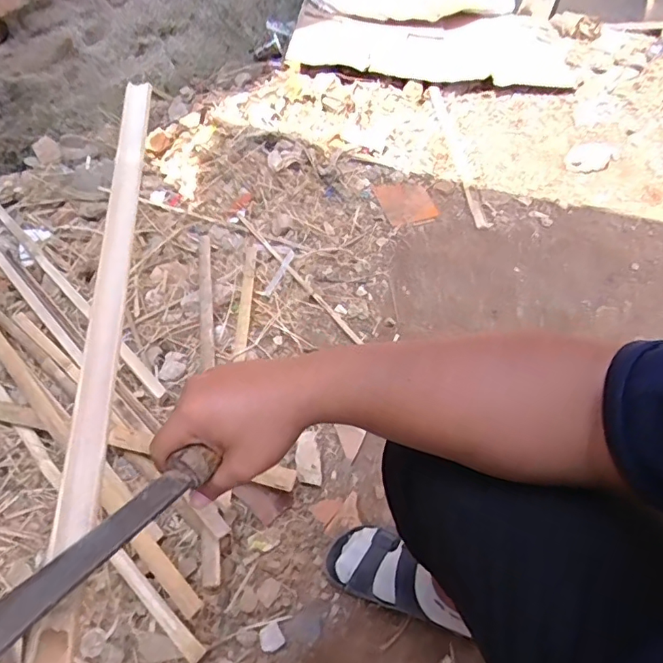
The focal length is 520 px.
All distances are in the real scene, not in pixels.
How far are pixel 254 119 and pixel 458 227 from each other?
2.246ft

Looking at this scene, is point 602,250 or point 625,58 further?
point 625,58

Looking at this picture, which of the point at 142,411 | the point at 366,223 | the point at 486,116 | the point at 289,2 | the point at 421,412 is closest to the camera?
the point at 421,412

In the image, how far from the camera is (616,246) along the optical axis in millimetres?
1135

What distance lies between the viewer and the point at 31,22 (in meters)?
1.30

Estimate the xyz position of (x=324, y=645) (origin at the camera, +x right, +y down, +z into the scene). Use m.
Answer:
(-0.010, 0.440, 0.726)

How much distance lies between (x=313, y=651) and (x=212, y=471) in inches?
18.93

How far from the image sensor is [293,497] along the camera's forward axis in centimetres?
84.2

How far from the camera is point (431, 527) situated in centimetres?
45.3

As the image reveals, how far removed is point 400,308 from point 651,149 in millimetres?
1001

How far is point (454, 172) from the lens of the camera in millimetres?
1340

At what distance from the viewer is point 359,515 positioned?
2.717 feet

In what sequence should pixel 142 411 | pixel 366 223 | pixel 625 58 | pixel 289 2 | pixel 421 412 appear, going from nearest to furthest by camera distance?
pixel 421 412 → pixel 142 411 → pixel 366 223 → pixel 289 2 → pixel 625 58

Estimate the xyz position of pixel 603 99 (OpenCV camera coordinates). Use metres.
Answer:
(0.866, -0.741, 1.654)

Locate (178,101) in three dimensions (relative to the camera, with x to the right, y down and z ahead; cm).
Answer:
(-46.1, -69.2, 155.9)

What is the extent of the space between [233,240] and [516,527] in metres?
0.91

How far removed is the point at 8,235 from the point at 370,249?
2.769ft

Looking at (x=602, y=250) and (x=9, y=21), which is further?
(x=9, y=21)

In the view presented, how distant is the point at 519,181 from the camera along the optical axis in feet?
4.49

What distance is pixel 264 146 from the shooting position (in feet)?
4.41

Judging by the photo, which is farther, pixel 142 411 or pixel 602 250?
pixel 602 250

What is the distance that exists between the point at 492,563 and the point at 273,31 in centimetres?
178.8

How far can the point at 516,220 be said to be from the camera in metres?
1.23
